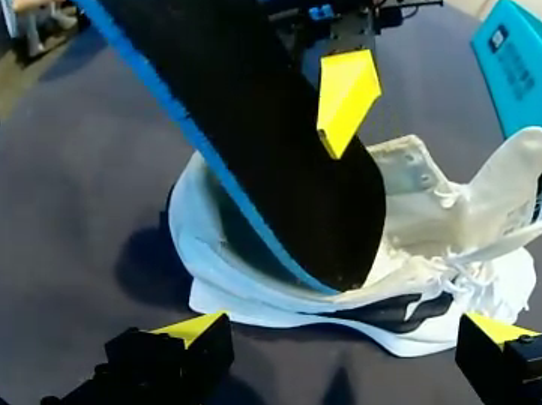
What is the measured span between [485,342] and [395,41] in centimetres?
50.1

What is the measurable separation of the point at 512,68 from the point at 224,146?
517 mm

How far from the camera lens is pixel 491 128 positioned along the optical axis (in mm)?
368

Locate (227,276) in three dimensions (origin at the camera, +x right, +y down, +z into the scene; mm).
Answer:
(-23, 36, 154)

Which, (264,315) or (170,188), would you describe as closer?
(264,315)

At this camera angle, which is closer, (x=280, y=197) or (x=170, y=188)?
(x=280, y=197)

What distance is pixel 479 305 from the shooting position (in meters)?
0.170

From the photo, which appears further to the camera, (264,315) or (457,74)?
(457,74)

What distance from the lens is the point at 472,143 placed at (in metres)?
0.342

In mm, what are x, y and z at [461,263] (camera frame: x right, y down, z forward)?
(93, 31, 134)

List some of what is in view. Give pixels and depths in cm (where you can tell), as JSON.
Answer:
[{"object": "white shoe", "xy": [476, 210], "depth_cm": 15.5}, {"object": "insole", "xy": [219, 59]}]

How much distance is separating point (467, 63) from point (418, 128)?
274mm

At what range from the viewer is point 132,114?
29.1 centimetres

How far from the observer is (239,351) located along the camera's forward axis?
0.202 metres

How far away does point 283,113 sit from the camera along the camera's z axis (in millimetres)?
98

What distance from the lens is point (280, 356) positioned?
0.665 feet

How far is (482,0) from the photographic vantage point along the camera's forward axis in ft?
4.575

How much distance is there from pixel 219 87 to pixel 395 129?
11.83 inches
